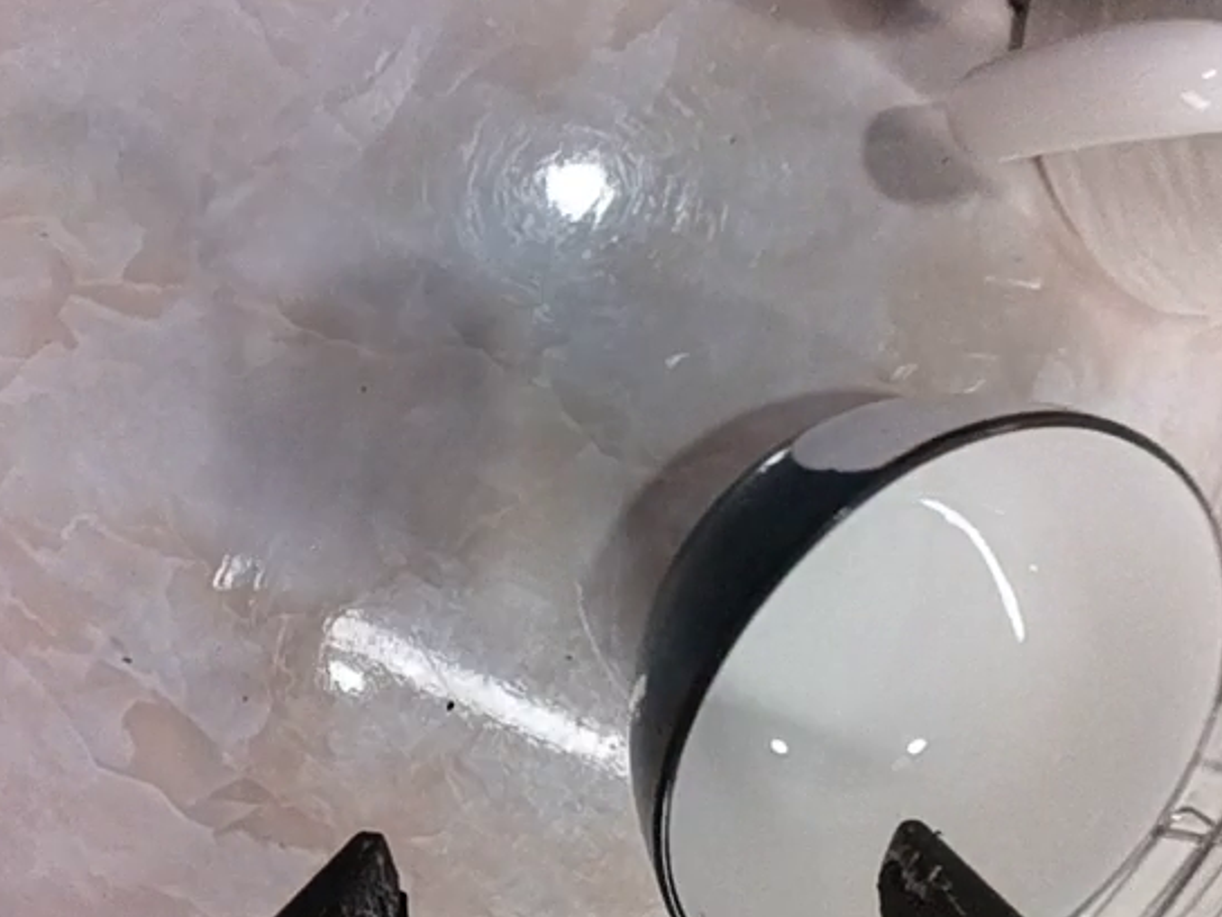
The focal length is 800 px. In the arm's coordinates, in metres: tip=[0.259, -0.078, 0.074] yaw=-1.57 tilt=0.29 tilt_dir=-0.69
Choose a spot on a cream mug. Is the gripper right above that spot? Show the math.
Cream mug: at (1173, 75)
Where the gripper would land: (572, 644)
Offset right in the picture ~ 0.075 m
Offset up in the picture ~ 0.103 m
Picture right, in the arm's axes = (cos(yaw), sin(yaw)) = (cos(-1.57), sin(-1.57)) = (0.001, -1.000)
Picture up, in the arm's axes = (-sin(yaw), cos(yaw)) = (1.000, 0.001)
Move = offset right * picture right + offset up * picture up = 0.075 * (0.001, -1.000) + 0.103 * (1.000, 0.001) = (0.103, -0.075) m
Goal = tip + move = (0.259, -0.078) + (0.103, -0.075) = (0.362, -0.153) m
Length of the move = sqrt(0.103**2 + (-0.075)**2) = 0.127 m
Lined up (within 0.02 m)? 0.127 >= 0.02, so no
